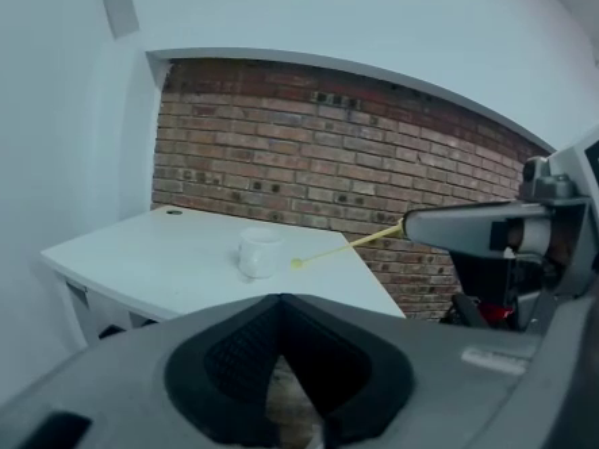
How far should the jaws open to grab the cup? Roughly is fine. 82 millimeters
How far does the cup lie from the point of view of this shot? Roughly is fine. 399 millimeters
